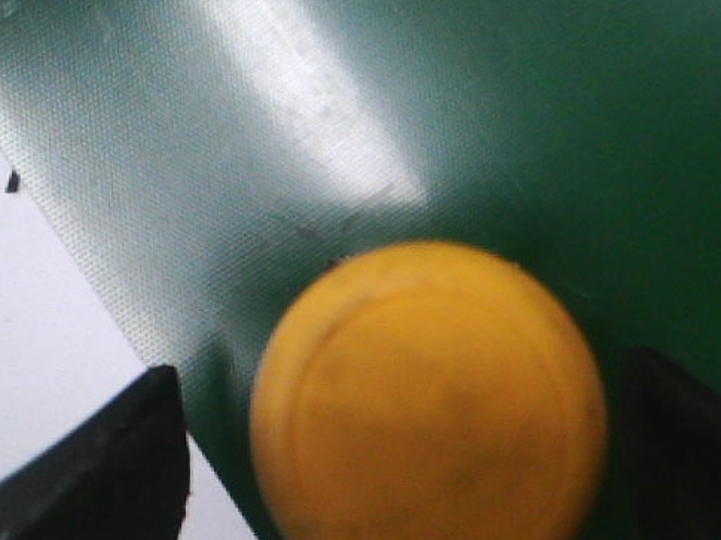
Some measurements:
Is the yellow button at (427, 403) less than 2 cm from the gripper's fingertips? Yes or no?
yes

